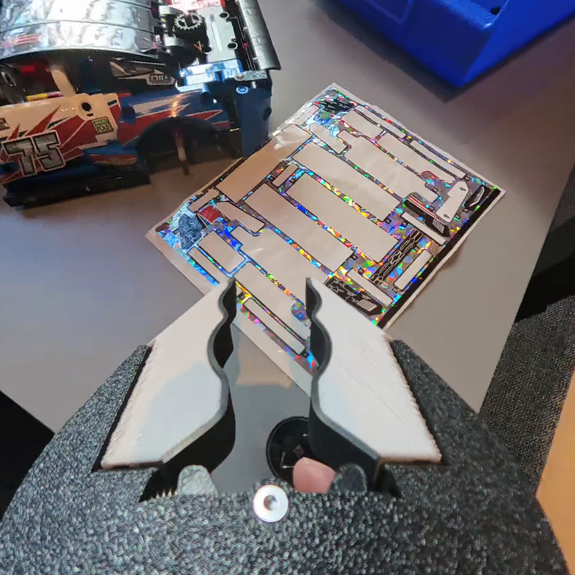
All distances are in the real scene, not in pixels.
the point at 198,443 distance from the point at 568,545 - 11.9 cm
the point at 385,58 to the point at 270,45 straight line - 12.6 cm
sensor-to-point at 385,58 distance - 28.2 cm
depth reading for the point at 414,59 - 28.2 cm
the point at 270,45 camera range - 21.0 cm
